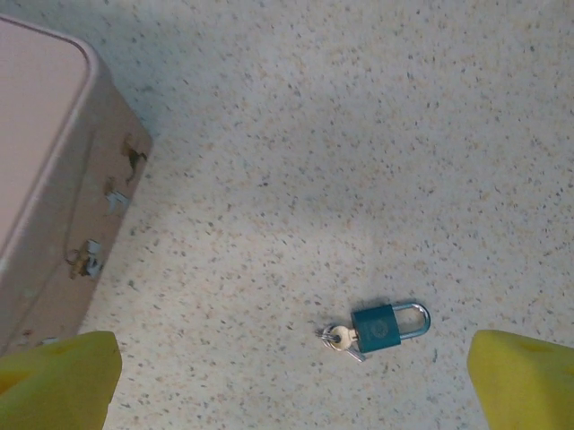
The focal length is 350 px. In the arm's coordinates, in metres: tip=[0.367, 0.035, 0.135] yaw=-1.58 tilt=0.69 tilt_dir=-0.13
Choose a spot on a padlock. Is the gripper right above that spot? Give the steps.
Padlock: at (378, 331)
Spot straight below the gripper: (272, 321)
Error right in the picture: about 0.062 m
Error up in the picture: about -0.005 m
Picture right, in the arm's axes = (cos(yaw), sin(yaw)) = (cos(-1.58), sin(-1.58)) = (-0.009, -1.000)
Picture up, in the arm's axes = (-sin(yaw), cos(yaw)) = (1.000, -0.009)
Move = error right * picture right + error up * picture up = 0.062 * (-0.009, -1.000) + (-0.005) * (1.000, -0.009) = (-0.006, -0.062) m
Target = tip + move = (0.367, 0.035) + (-0.006, -0.062) = (0.361, -0.027) m
Length of the move = sqrt((-0.006)^2 + (-0.062)^2) = 0.062 m
Lined up (within 0.02 m)? 0.062 >= 0.02, so no
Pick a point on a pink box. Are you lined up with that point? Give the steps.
Pink box: at (74, 143)
Spot straight below the gripper: (272, 321)
Error right in the picture: about -0.086 m
Error up in the picture: about 0.075 m
Picture right, in the arm's axes = (cos(yaw), sin(yaw)) = (cos(-1.58), sin(-1.58)) = (-0.009, -1.000)
Picture up, in the arm's axes = (-sin(yaw), cos(yaw)) = (1.000, -0.009)
Move = error right * picture right + error up * picture up = -0.086 * (-0.009, -1.000) + 0.075 * (1.000, -0.009) = (0.076, 0.085) m
Target = tip + move = (0.367, 0.035) + (0.076, 0.085) = (0.443, 0.120) m
Length of the move = sqrt(0.076^2 + 0.085^2) = 0.114 m
Lined up (within 0.02 m)? 0.114 >= 0.02, so no
